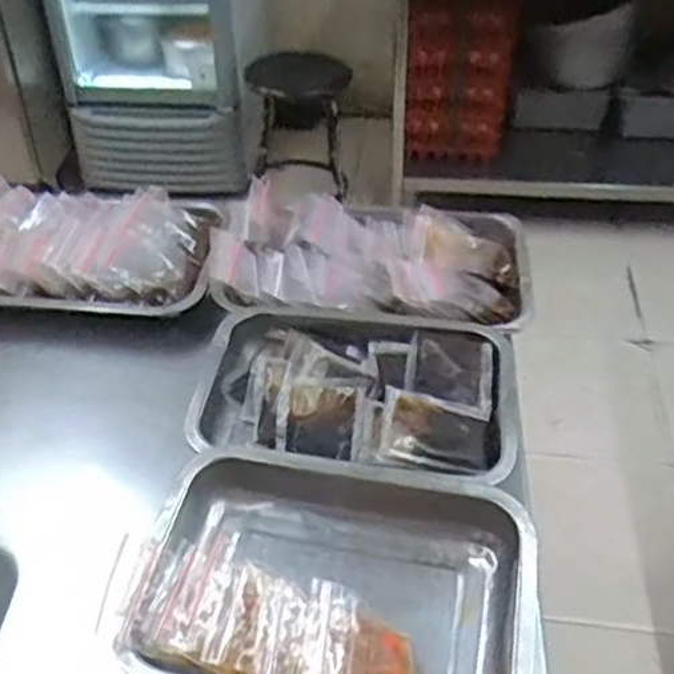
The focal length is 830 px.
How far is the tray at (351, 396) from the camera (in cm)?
70.7
